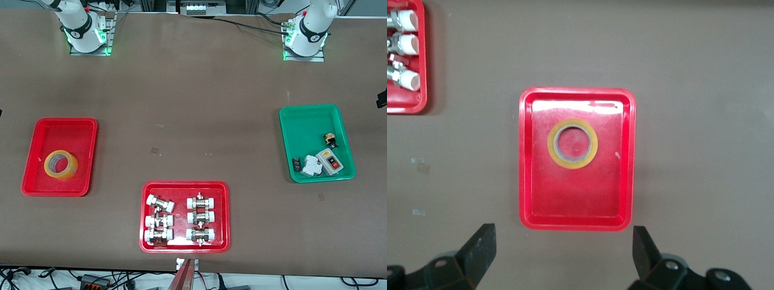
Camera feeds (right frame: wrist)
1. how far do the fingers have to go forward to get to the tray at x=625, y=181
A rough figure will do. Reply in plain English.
To be level with the tray at x=625, y=181, the gripper must still advance 39 cm.
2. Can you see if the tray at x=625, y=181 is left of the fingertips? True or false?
false
